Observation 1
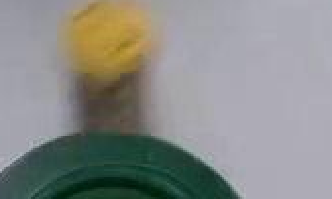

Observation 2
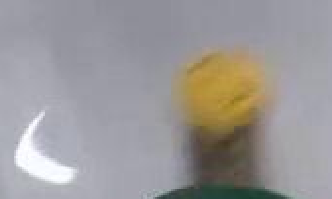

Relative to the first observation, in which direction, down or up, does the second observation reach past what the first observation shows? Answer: up
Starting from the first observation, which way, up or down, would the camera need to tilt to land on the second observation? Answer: up
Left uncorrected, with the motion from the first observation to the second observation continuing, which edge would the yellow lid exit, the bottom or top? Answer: bottom
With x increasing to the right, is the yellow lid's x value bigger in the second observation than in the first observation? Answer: yes
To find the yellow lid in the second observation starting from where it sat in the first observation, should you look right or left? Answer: right
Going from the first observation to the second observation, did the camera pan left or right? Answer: left
